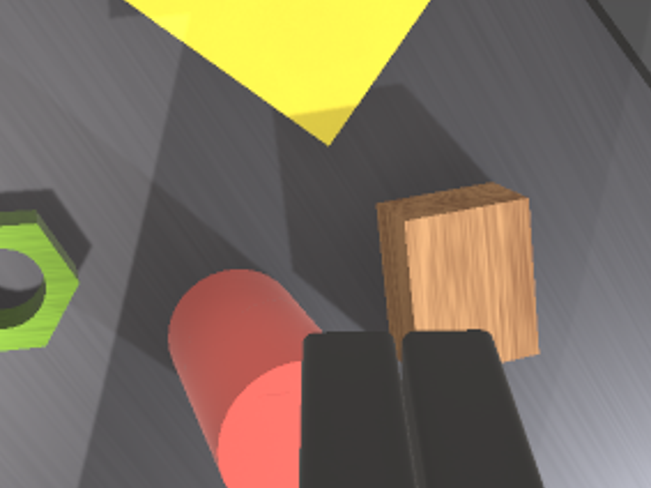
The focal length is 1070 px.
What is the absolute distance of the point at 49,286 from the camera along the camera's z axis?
21.7 cm

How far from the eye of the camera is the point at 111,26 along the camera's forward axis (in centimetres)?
22.2

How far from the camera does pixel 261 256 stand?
0.796ft

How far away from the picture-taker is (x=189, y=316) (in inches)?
8.98

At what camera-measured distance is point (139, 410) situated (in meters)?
0.243

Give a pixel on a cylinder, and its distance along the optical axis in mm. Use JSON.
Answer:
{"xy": [244, 383], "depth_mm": 185}

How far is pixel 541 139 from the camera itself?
25.5cm

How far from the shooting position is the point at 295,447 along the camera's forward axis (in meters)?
0.189

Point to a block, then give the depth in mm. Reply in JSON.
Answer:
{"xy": [461, 265], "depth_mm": 236}

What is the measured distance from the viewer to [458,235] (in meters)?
0.234
